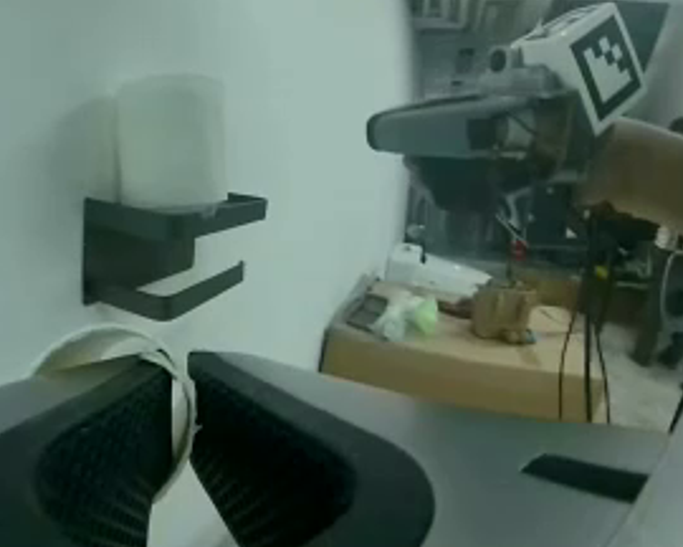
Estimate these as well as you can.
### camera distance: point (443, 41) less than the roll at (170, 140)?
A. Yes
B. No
B. No

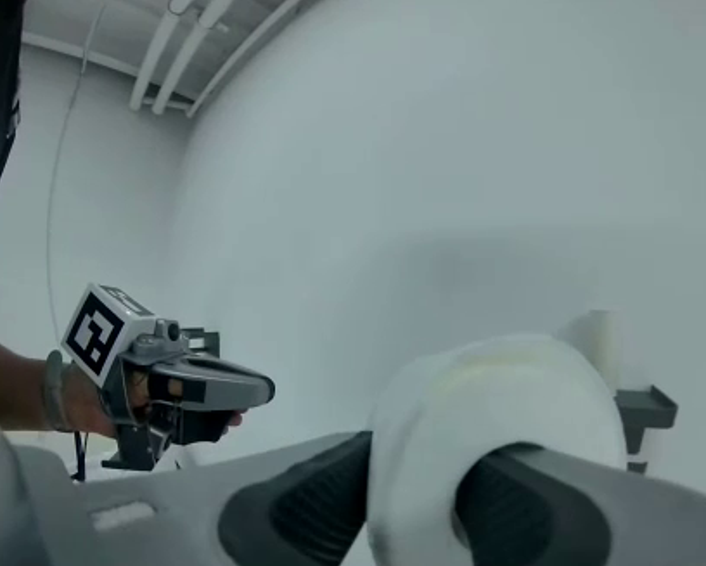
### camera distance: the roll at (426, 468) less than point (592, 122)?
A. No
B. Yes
B. Yes

